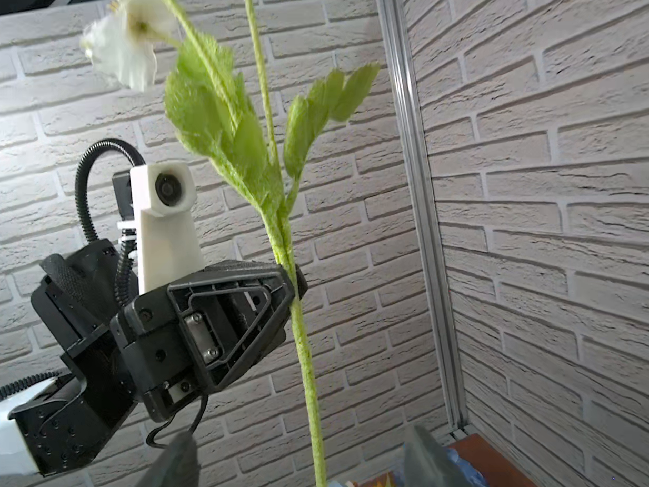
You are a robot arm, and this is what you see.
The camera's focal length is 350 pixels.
camera-to-pixel (x=591, y=362) distance	53.9 centimeters
d(pixel (x=239, y=162), pixel (x=591, y=362))	60.2 centimeters
pixel (x=396, y=360) vs pixel (x=230, y=229) farther	pixel (x=396, y=360)
